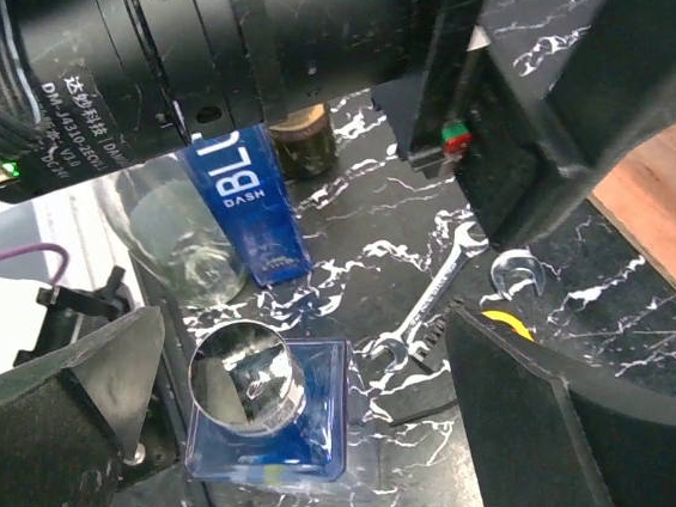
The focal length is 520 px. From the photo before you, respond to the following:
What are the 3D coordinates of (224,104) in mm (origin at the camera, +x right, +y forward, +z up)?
(-26, 115, 34)

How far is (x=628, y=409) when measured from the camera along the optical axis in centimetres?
7.3

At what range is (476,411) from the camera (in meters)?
0.124

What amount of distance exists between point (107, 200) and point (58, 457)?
1.083 feet

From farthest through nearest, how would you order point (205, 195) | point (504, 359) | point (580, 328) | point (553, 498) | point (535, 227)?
point (580, 328) → point (205, 195) → point (535, 227) → point (504, 359) → point (553, 498)

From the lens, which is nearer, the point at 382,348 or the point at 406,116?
the point at 406,116

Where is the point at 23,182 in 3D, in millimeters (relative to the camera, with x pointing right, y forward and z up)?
(-71, 113, 16)

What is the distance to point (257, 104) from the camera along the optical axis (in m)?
0.119

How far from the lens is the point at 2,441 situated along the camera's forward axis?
0.228 ft

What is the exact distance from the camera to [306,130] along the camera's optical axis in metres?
0.497

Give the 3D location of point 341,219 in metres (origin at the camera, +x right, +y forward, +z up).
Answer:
(0.003, 0.541, 0.036)

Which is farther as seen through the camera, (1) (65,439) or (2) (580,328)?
(2) (580,328)

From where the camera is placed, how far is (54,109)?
0.102m

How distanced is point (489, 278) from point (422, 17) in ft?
1.332

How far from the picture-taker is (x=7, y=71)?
0.095 metres

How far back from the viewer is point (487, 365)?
0.381 feet

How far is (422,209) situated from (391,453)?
23.8cm

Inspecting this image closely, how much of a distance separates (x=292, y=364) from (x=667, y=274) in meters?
0.431

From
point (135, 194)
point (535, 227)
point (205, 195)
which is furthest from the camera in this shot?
point (135, 194)

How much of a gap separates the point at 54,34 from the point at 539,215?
11.6 cm

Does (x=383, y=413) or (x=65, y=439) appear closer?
(x=65, y=439)

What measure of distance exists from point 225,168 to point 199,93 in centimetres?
24.0

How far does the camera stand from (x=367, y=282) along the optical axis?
506 millimetres
